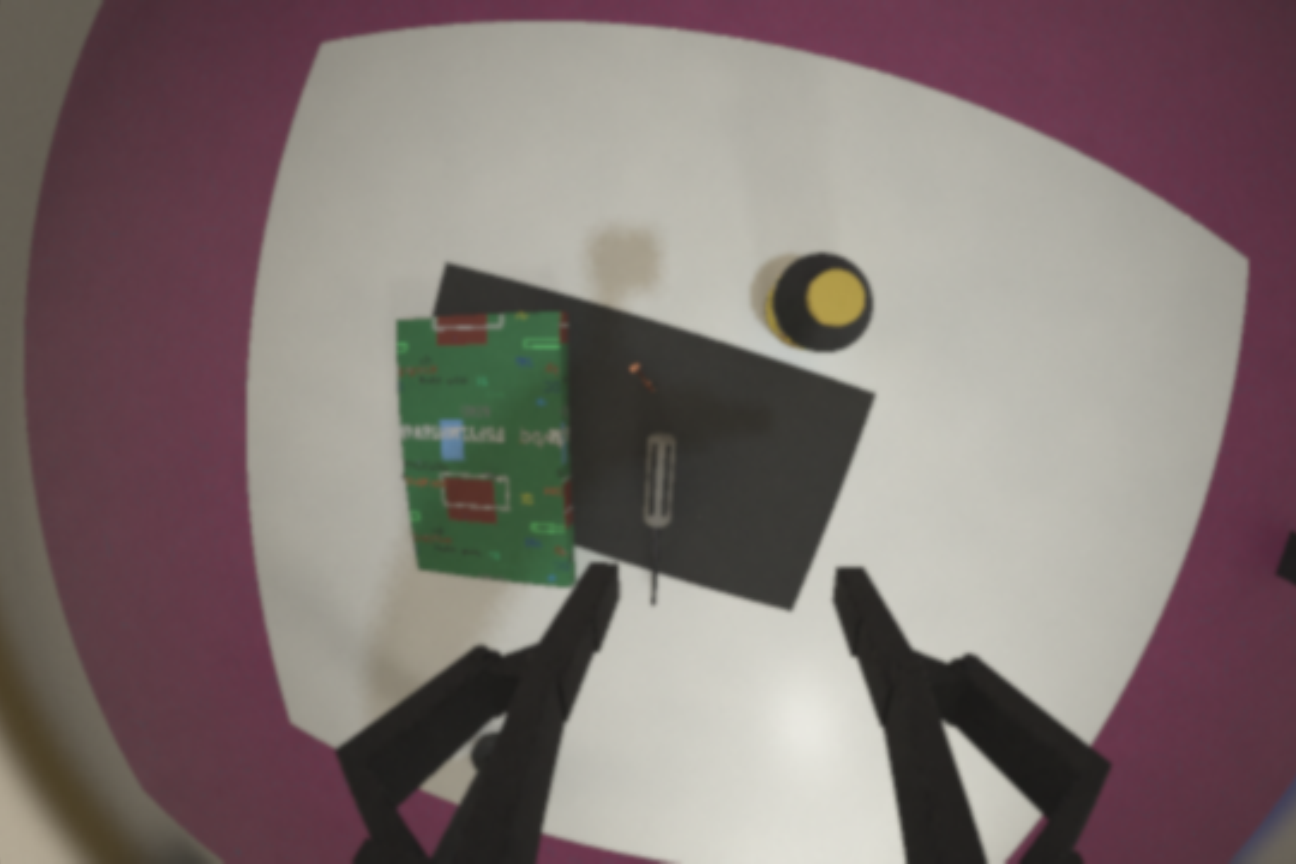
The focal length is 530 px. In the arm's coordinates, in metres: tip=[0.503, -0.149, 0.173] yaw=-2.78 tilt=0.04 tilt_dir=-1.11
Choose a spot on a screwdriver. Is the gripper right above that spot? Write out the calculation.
Screwdriver: pixel (658, 493)
Spot straight below the gripper: (730, 430)
Offset right in the image ≈ -0.055 m
Offset up in the image ≈ -0.047 m
Image right, in the arm's axes = (cos(yaw), sin(yaw)) = (cos(-2.78), sin(-2.78)) = (-0.935, -0.354)
Image up, in the arm's axes = (-sin(yaw), cos(yaw)) = (0.354, -0.935)
Move = offset right · image right + offset up · image up = -0.055 · (-0.935, -0.354) + (-0.047) · (0.354, -0.935) = (0.035, 0.063) m
Target = tip + move = (0.503, -0.149) + (0.035, 0.063) = (0.538, -0.086) m
Length of the move = √(0.035² + 0.063²) = 0.072 m
Lined up (within 0.02 m)? 0.072 ≥ 0.02, so no
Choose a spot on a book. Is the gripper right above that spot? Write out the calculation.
Book: pixel (493, 428)
Spot straight below the gripper: (730, 430)
Offset right in the image ≈ -0.196 m
Offset up in the image ≈ 0.001 m
Image right, in the arm's axes = (cos(yaw), sin(yaw)) = (cos(-2.78), sin(-2.78)) = (-0.935, -0.354)
Image up, in the arm's axes = (-sin(yaw), cos(yaw)) = (0.354, -0.935)
Move = offset right · image right + offset up · image up = -0.196 · (-0.935, -0.354) + 0.001 · (0.354, -0.935) = (0.184, 0.068) m
Target = tip + move = (0.503, -0.149) + (0.184, 0.068) = (0.687, -0.081) m
Length of the move = √(0.184² + 0.068²) = 0.196 m
Lined up (within 0.02 m)? 0.196 ≥ 0.02, so no
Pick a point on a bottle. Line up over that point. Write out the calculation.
Bottle: pixel (824, 301)
Spot straight below the gripper: (730, 430)
Offset right in the image ≈ 0.049 m
Offset up in the image ≈ 0.095 m
Image right, in the arm's axes = (cos(yaw), sin(yaw)) = (cos(-2.78), sin(-2.78)) = (-0.935, -0.354)
Image up, in the arm's axes = (-sin(yaw), cos(yaw)) = (0.354, -0.935)
Move = offset right · image right + offset up · image up = 0.049 · (-0.935, -0.354) + 0.095 · (0.354, -0.935) = (-0.012, -0.106) m
Target = tip + move = (0.503, -0.149) + (-0.012, -0.106) = (0.491, -0.255) m
Length of the move = √((-0.012)² + (-0.106)²) = 0.107 m
Lined up before moving (within 0.02 m)? 0.107 ≥ 0.02, so no
